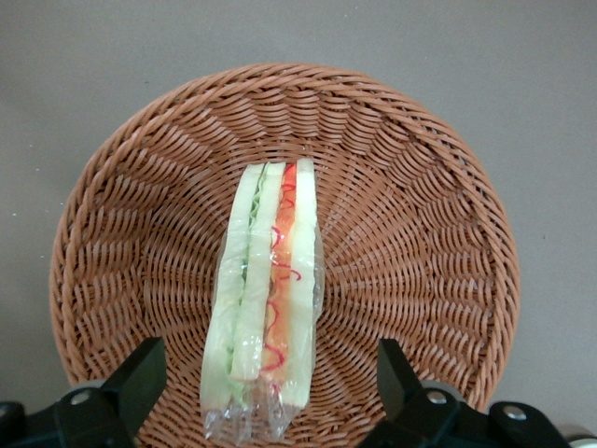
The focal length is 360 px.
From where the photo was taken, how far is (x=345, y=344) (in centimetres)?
27.2

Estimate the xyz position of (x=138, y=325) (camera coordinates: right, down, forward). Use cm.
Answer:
(-12.1, 7.2, 26.8)

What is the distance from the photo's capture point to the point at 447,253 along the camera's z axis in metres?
0.255

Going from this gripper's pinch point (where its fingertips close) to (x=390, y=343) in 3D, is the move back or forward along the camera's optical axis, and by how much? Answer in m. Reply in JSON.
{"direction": "back", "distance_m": 0.024}

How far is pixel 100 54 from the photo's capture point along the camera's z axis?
25.6 cm

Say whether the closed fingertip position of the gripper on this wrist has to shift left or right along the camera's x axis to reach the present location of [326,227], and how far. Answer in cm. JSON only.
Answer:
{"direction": "right", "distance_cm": 3.0}

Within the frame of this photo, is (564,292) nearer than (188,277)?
No

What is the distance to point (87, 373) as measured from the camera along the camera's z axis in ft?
0.762

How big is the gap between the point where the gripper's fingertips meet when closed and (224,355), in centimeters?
2.2

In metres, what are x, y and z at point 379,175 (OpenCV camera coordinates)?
(0.056, -0.038, 0.259)

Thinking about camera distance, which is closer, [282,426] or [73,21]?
[282,426]

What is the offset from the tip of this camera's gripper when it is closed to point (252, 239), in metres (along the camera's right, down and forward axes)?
(-0.014, -0.047, 0.033)

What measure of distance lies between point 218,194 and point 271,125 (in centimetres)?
6.2

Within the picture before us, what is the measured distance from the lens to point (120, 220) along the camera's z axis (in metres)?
0.239

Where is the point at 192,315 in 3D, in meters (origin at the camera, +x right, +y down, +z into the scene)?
(-0.081, 0.064, 0.269)

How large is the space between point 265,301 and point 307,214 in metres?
0.058

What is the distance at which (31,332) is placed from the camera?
0.281 metres

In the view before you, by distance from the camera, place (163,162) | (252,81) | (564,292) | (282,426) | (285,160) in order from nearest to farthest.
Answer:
(282,426) < (252,81) < (163,162) < (285,160) < (564,292)

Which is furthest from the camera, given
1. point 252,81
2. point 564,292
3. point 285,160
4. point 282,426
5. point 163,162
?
point 564,292

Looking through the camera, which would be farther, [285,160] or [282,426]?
[285,160]

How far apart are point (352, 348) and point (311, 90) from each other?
7.30 inches

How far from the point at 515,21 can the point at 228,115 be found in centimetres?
21.7

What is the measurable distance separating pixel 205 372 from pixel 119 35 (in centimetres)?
23.8

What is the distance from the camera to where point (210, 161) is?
0.836 ft

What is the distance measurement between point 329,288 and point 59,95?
0.788 ft

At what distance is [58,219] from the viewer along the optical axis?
270mm

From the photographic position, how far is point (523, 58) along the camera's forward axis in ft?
0.862
